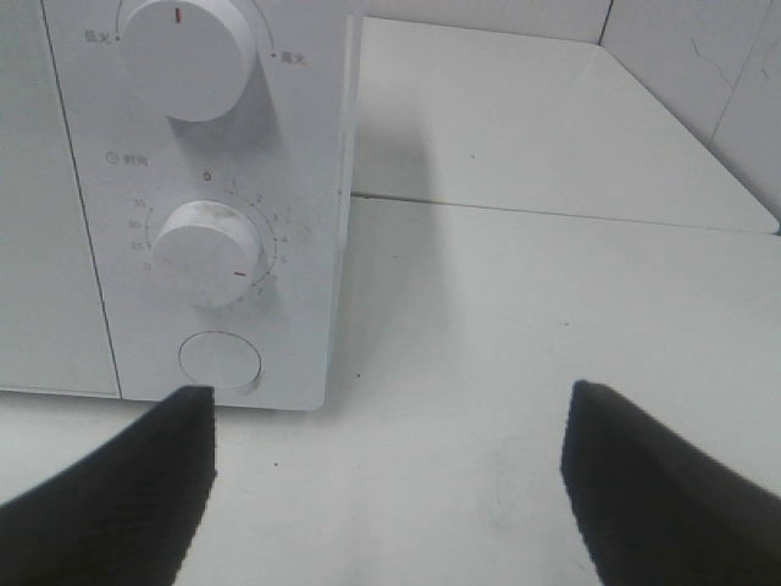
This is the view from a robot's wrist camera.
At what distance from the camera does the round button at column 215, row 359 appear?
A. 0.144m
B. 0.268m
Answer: B.
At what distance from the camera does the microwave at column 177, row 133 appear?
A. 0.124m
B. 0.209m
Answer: B.
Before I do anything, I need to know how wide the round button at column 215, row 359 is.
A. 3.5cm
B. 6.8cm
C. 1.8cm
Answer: A.
